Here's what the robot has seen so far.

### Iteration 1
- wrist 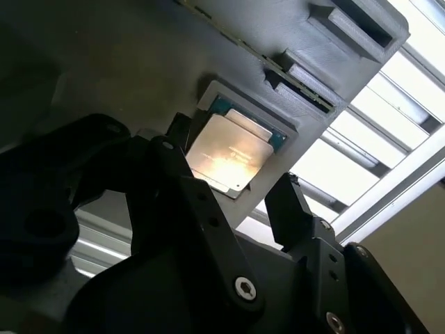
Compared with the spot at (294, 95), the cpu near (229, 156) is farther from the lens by 3 centimeters.

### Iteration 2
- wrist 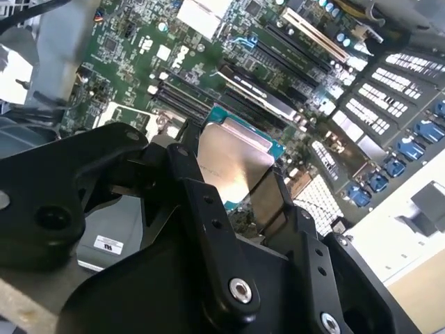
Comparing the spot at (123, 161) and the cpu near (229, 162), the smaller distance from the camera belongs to the spot at (123, 161).
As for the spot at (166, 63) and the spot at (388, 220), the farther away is the spot at (388, 220).
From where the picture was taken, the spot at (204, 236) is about 7 centimeters away.
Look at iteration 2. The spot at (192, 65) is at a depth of 31 centimeters.
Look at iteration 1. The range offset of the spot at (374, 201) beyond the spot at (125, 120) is 4 centimeters.
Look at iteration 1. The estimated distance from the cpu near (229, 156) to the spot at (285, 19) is 8 centimeters.
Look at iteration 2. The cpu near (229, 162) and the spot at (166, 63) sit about 22 centimeters from each other.
